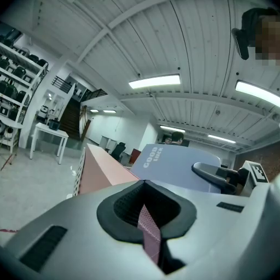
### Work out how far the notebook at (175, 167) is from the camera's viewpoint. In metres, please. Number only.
0.2

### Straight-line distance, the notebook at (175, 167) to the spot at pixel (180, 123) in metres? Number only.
4.0

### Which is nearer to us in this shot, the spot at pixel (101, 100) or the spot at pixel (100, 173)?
spot at pixel (100, 173)

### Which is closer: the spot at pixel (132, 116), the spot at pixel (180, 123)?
spot at pixel (180, 123)

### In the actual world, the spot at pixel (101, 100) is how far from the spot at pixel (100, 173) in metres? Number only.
5.0

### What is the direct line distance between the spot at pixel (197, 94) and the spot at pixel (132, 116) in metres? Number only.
3.1

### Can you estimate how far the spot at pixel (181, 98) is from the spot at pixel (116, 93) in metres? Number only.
2.4

